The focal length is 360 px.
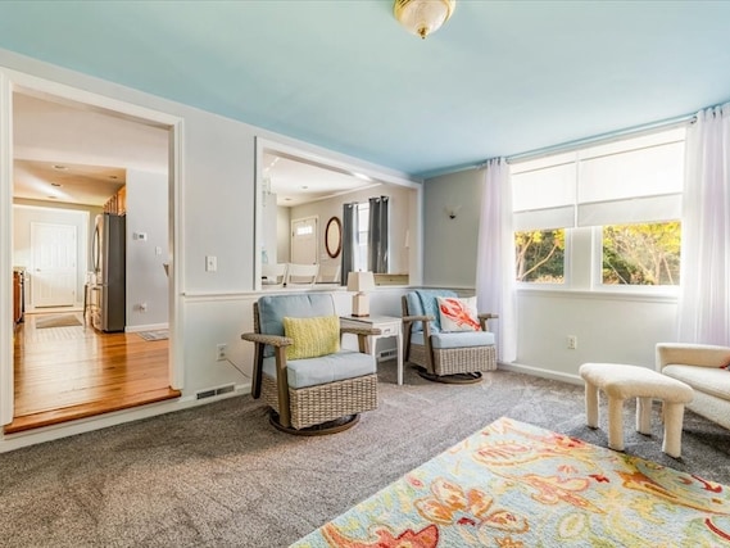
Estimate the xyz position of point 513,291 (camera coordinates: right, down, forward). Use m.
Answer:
(1.62, 0.20, 3.98)

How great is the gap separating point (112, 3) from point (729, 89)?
3.92 metres

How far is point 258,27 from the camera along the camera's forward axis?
6.15 feet

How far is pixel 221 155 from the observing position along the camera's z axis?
296cm

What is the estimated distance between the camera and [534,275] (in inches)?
160

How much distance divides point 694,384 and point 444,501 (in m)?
1.88

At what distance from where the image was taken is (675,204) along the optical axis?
10.5 ft

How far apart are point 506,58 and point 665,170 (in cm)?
213

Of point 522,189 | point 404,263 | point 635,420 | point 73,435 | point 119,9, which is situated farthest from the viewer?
point 404,263

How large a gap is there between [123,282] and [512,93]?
226 inches

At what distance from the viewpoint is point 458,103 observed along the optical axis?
9.16ft

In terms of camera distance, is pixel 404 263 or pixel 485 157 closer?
pixel 485 157

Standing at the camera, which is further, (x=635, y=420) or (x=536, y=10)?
(x=635, y=420)

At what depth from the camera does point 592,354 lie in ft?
11.8

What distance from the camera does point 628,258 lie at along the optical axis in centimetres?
351

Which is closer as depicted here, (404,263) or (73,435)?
(73,435)

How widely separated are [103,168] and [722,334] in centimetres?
722

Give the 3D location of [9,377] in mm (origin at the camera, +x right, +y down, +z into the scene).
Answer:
(-2118, 619, 2023)

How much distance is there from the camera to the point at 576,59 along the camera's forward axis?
2228mm

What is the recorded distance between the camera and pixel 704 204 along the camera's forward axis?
2910 millimetres

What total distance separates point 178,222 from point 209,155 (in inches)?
24.6

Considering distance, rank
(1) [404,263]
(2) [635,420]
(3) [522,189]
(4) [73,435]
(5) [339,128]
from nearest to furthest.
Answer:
(4) [73,435], (2) [635,420], (5) [339,128], (3) [522,189], (1) [404,263]

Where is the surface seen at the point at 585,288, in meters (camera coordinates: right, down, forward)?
(2.20, 0.14, 3.68)
